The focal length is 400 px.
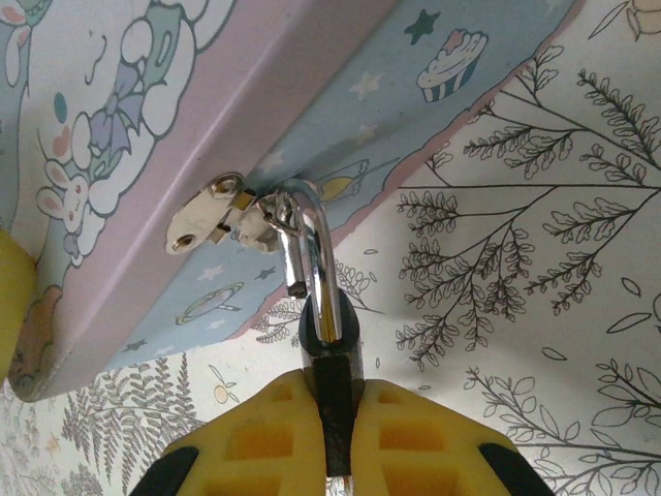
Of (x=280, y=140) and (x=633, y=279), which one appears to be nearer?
(x=280, y=140)

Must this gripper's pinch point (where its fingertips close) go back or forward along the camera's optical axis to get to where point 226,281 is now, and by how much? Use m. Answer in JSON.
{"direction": "forward", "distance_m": 0.017}

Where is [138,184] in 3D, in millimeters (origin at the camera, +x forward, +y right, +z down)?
(74, -36, -12)

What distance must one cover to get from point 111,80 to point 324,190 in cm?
5.0

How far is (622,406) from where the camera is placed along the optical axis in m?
0.09

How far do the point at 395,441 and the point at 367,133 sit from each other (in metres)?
0.06

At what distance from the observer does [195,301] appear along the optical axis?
0.363 ft

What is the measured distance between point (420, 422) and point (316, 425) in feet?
0.06

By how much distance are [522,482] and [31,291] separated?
112 millimetres

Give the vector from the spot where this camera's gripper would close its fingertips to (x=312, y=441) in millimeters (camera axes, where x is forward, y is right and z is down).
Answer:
(-28, -5, -4)

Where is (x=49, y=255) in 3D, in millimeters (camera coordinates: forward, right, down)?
(97, -69, 2)

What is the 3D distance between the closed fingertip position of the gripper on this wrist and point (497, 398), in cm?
4.7

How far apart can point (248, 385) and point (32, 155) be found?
0.11 meters

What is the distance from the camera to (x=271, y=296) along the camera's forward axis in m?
0.14

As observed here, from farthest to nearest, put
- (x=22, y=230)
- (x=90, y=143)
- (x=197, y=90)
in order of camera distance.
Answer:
(x=22, y=230) > (x=90, y=143) > (x=197, y=90)

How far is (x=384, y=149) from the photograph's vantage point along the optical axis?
0.10 metres

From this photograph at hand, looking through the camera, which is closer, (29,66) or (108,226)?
(108,226)

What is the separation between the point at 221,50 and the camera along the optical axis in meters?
0.06

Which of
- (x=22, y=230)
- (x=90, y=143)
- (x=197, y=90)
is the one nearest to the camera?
(x=197, y=90)

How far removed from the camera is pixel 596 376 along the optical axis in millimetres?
96

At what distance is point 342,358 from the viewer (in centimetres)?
7.7

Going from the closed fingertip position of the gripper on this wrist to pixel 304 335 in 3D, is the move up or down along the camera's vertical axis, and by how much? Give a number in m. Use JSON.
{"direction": "up", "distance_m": 0.018}

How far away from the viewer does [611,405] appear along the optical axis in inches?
3.70

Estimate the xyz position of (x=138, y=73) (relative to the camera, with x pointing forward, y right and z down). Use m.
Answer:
(0.073, -0.036, -0.032)

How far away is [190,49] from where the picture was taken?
64mm

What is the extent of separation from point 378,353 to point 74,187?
0.314 ft

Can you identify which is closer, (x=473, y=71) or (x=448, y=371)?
(x=473, y=71)
